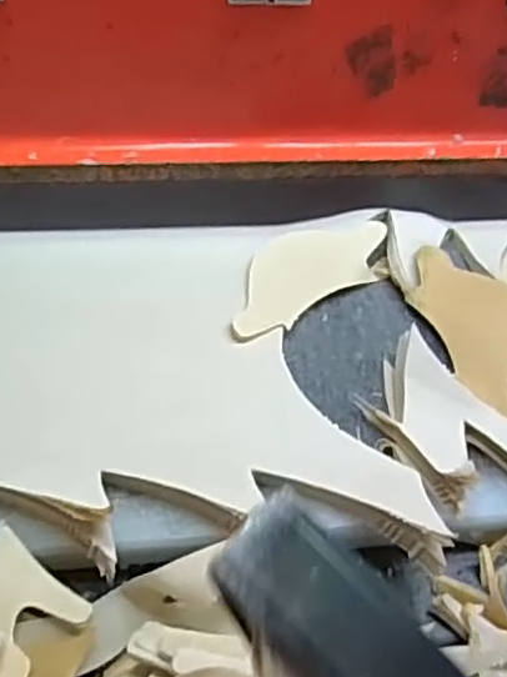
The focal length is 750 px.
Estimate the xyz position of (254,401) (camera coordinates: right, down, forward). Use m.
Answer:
(0.001, 0.046, 0.560)

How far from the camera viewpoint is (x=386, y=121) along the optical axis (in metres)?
0.61

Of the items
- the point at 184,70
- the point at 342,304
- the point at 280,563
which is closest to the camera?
the point at 280,563

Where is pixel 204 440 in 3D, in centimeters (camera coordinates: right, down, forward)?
(-3.5, 7.2, 54.7)

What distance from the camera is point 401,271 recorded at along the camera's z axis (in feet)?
2.08

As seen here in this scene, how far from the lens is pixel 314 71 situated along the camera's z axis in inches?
22.41

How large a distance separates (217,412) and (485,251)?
28.6cm

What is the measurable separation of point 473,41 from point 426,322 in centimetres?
22.5

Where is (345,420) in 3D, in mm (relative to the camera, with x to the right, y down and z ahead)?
(69, 60, 560)

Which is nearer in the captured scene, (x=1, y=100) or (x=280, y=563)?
(x=280, y=563)

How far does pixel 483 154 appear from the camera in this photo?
2.041 ft

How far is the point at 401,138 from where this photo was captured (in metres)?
0.63

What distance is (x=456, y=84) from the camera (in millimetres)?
588

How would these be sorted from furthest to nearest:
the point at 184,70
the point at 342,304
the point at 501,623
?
the point at 342,304, the point at 184,70, the point at 501,623

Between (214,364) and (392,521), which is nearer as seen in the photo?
(392,521)

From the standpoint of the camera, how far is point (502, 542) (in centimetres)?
52.8

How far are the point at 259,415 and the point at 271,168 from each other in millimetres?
208

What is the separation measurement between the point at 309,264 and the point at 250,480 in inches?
7.97

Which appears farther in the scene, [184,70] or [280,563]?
[184,70]

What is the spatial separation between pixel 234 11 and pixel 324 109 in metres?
0.11

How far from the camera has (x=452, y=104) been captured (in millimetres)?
607

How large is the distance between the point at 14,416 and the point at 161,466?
12.8cm

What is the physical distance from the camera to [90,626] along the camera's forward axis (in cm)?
47.8
